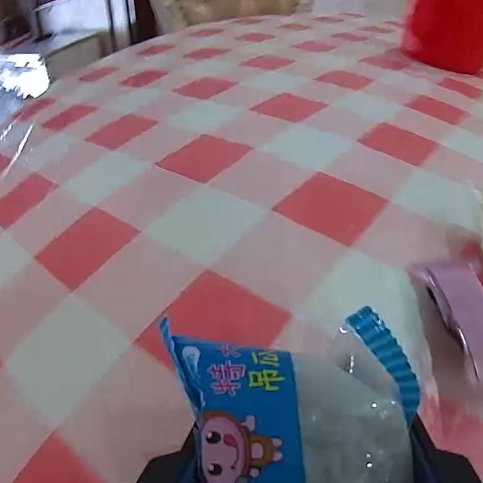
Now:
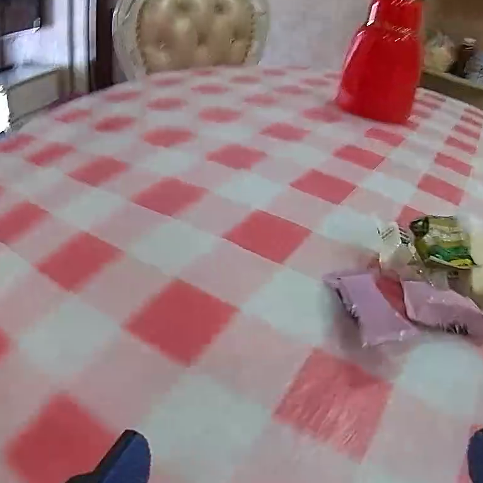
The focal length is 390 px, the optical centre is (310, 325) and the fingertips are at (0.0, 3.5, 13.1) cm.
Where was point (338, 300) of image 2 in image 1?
[430, 304]
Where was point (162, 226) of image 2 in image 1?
[195, 194]
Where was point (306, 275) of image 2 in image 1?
[384, 264]
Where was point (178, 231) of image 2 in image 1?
[216, 201]
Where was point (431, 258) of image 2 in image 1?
out of view
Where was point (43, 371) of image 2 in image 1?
[33, 402]
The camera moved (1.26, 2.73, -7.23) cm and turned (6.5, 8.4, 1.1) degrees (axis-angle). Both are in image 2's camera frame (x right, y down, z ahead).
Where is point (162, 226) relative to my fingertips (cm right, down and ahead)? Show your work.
Match in image 1: (195, 194)
Lens distortion: too large to triangulate
Depth ≈ 30.4 cm
Right of the camera ≈ -12.4 cm
Down from the camera ≈ -8.4 cm
Offset = (right, down, depth) - fingertips = (-12.4, -8.4, 30.4) - (0.0, 3.5, 13.1) = (-12.4, -11.9, 17.3) cm
Between the fingers? no
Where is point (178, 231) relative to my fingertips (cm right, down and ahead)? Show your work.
Match in image 1: (216, 201)
Lens distortion: too large to triangulate
Depth ≈ 30.3 cm
Right of the camera ≈ -10.9 cm
Down from the camera ≈ -7.8 cm
Offset = (right, down, depth) - fingertips = (-10.9, -7.8, 30.3) - (0.0, 3.5, 13.1) = (-10.9, -11.3, 17.2) cm
Between the fingers? no
